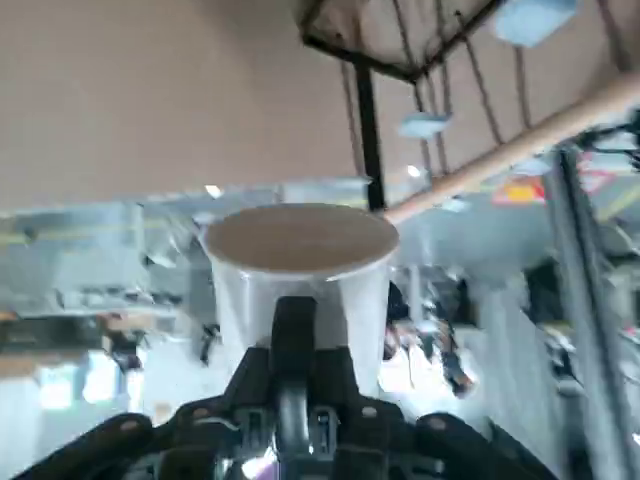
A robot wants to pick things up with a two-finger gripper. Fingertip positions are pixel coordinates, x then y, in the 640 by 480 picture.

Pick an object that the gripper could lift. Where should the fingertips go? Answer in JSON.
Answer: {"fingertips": [[396, 101], [440, 58]]}

